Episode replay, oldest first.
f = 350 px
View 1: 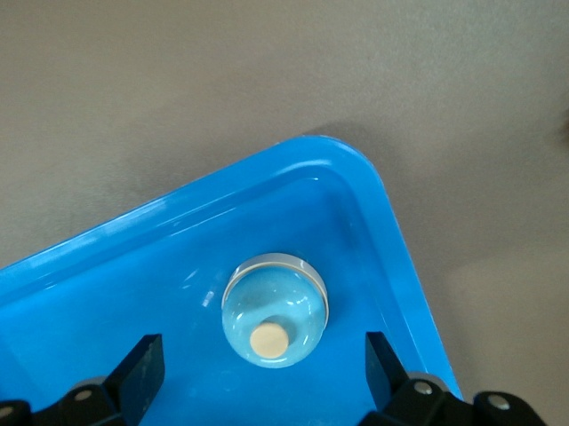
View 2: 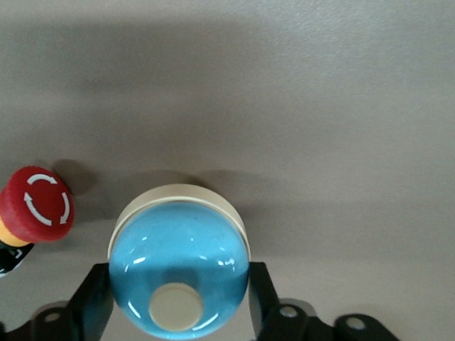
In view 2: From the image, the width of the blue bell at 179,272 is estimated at 6 cm.
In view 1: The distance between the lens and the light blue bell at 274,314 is 18 cm.
